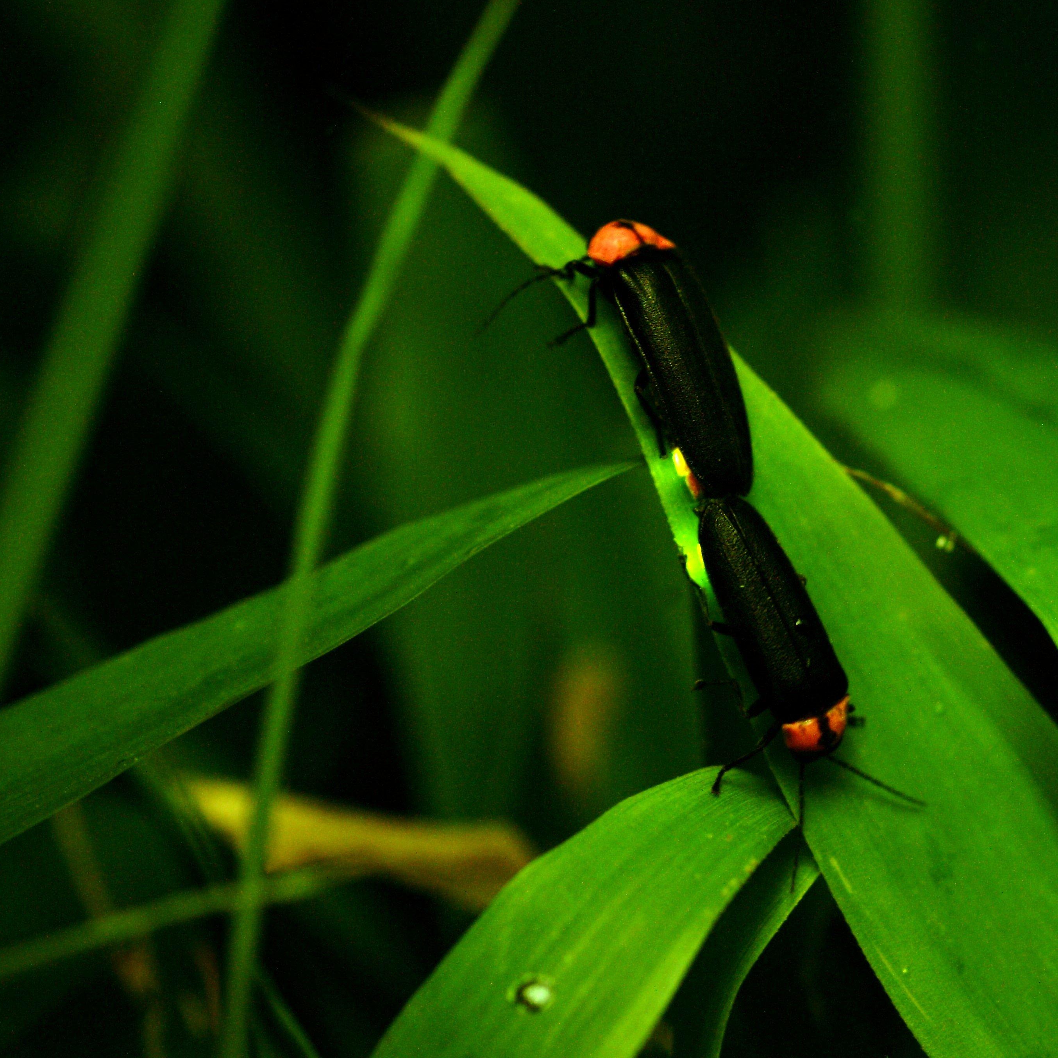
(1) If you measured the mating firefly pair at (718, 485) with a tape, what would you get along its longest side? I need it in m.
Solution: 0.019 m
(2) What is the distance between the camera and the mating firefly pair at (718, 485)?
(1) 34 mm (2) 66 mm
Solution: (1) 34 mm
